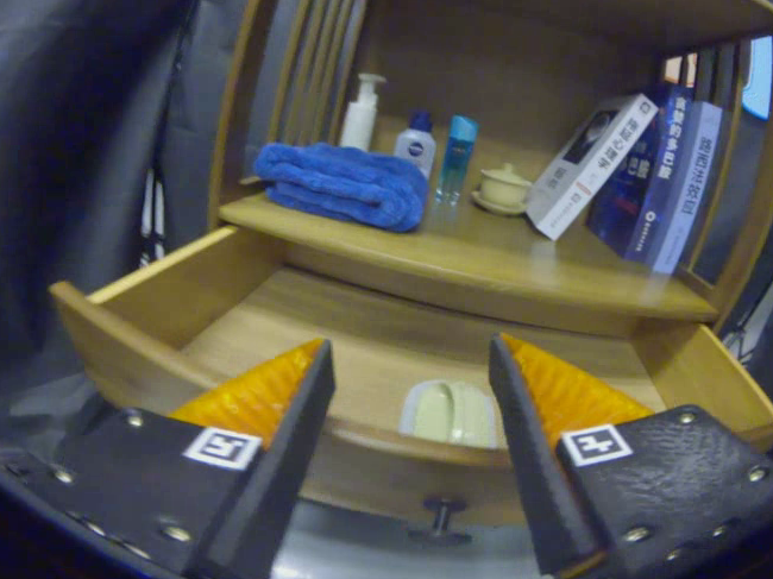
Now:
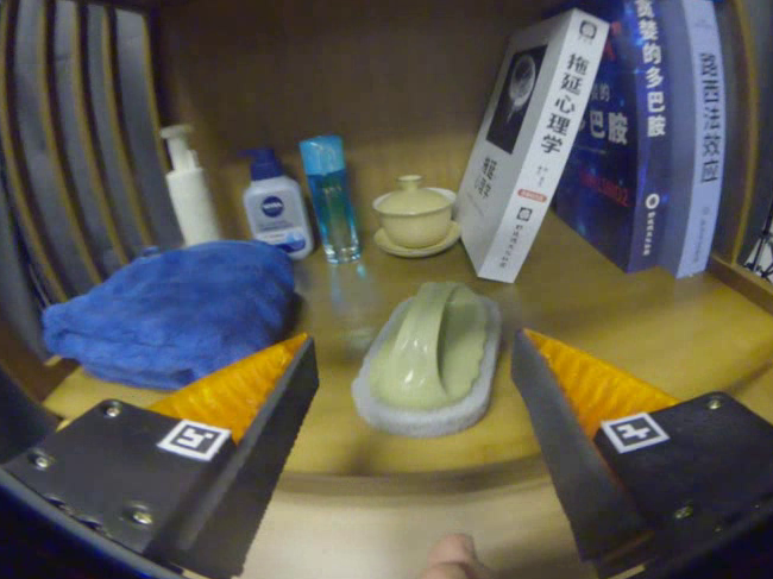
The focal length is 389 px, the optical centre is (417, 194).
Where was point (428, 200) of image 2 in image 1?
[518, 179]
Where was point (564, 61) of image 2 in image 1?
[625, 121]
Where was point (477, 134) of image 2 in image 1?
[557, 153]
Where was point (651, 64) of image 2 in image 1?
[672, 136]
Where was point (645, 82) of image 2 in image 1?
[666, 145]
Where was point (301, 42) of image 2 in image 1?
[469, 56]
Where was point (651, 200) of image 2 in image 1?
[649, 215]
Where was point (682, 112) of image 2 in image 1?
[681, 168]
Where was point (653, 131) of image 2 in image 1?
[662, 174]
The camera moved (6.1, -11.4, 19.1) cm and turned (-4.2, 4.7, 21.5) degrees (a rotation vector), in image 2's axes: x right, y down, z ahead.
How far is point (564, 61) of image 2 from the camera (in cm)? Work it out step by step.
Match in image 1: (625, 121)
Lens distortion: too large to triangulate
Depth by eye: about 25.8 cm
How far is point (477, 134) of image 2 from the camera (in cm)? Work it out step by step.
Match in image 1: (557, 153)
Lens distortion: too large to triangulate
Depth by eye: about 44.3 cm
